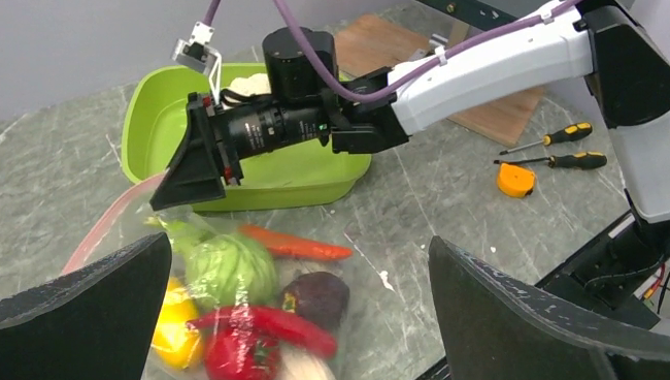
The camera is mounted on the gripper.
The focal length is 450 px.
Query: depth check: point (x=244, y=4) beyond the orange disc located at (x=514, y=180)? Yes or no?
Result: yes
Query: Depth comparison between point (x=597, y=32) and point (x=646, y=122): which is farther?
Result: point (x=646, y=122)
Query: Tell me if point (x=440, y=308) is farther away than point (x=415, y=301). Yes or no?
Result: no
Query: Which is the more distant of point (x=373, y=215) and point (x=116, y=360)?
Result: point (x=373, y=215)
